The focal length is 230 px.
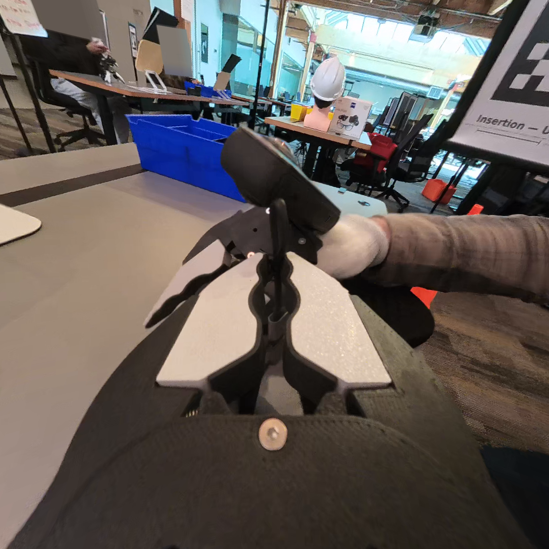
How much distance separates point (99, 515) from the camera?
0.039 meters

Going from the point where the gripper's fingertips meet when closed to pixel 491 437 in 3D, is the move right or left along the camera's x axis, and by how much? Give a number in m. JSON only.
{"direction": "right", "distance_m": 0.903}

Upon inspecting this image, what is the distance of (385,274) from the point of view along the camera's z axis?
271mm

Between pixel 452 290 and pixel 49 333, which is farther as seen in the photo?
pixel 452 290

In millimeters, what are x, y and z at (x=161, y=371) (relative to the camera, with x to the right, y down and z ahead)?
(-32, 28, 65)

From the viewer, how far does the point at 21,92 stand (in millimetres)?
4181

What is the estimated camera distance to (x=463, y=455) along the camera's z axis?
0.049 meters

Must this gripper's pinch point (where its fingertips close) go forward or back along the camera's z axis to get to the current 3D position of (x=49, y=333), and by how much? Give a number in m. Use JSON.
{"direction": "forward", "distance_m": 0.055}

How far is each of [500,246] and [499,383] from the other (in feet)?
4.713

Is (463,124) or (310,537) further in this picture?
(463,124)

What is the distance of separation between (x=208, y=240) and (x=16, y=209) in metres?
0.330

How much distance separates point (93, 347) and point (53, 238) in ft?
0.623

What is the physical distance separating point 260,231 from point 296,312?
0.119 meters

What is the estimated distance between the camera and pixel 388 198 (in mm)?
3427

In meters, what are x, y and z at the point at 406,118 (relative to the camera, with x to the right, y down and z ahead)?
(1.404, -1.658, 2.444)

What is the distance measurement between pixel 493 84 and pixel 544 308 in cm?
238.4

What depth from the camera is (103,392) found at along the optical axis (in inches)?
2.38

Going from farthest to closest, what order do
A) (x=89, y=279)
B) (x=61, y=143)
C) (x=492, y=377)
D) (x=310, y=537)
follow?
(x=61, y=143) → (x=492, y=377) → (x=89, y=279) → (x=310, y=537)

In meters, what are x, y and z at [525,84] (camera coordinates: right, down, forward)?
(0.431, -0.326, 0.394)

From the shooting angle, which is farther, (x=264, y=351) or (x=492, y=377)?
(x=492, y=377)

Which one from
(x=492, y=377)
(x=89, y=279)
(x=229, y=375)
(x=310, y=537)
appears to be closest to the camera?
(x=310, y=537)

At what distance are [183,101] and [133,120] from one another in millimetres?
2591

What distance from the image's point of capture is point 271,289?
0.167m

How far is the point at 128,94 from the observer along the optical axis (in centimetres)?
177.3

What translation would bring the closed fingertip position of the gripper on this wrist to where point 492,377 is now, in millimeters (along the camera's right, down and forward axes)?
(1149, 551, 1072)

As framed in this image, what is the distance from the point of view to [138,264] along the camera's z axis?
28.3 cm

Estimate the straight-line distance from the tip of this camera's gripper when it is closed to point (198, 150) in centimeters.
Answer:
41.0
